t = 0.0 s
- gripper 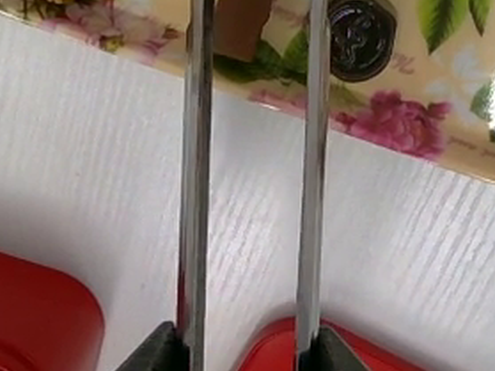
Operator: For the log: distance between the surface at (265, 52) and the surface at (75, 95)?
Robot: 2.5 inches.
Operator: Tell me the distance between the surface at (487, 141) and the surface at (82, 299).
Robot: 5.8 inches.
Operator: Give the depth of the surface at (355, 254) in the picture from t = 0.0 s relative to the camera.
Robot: 9.4 inches.
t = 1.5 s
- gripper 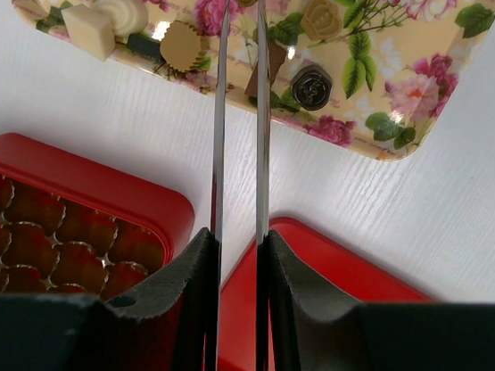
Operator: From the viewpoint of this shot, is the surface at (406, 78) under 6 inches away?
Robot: No.
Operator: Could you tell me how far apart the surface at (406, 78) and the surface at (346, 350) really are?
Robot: 8.8 inches.
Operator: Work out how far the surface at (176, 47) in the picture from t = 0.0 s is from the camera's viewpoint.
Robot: 8.5 inches.
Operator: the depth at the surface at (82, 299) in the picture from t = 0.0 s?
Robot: 9.7 inches.
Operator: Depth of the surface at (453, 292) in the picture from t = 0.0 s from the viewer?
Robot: 9.4 inches.
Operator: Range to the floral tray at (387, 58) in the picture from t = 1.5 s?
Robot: 8.8 inches.
